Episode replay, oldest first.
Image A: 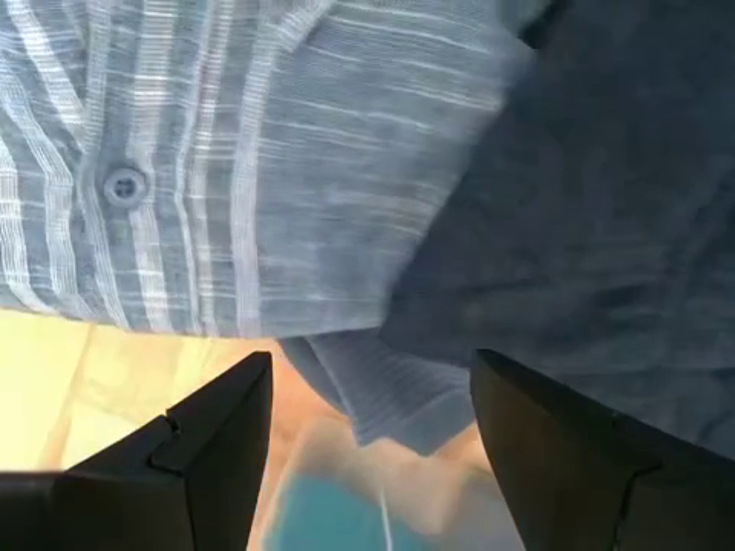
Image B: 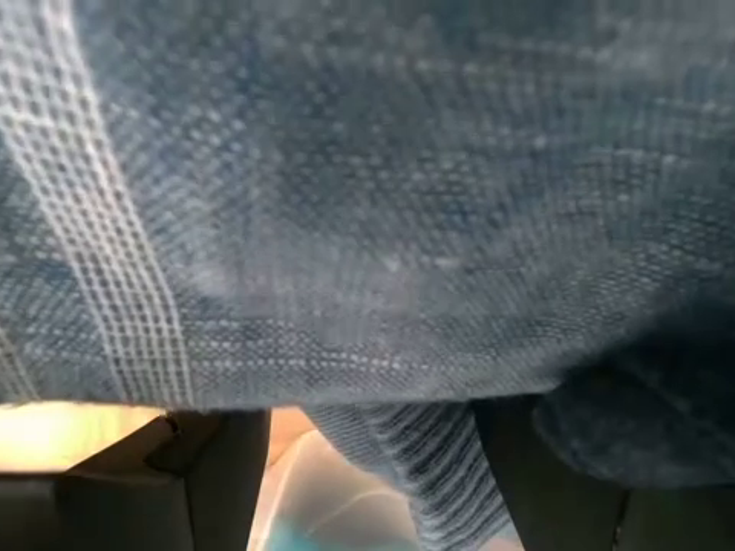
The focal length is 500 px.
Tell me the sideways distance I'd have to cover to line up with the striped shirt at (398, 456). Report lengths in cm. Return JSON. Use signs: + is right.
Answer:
{"right_cm": 0.4}
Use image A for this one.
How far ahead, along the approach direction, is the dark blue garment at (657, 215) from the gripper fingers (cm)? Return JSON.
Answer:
{"value_cm": 2.6}
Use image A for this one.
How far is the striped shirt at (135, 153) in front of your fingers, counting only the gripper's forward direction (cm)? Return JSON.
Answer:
{"value_cm": 5.4}
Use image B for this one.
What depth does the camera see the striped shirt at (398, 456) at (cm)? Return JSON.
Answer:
{"value_cm": 9.2}
